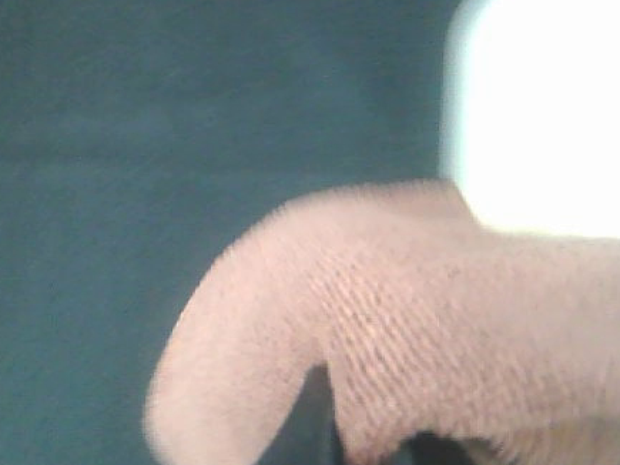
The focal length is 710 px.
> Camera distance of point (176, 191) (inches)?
21.1 in.
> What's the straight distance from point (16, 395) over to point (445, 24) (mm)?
406 mm.
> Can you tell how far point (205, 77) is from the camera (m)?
0.560 m.
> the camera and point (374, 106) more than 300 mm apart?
Yes.
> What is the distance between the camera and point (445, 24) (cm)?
53.3 cm.
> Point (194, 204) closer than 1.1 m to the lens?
Yes.
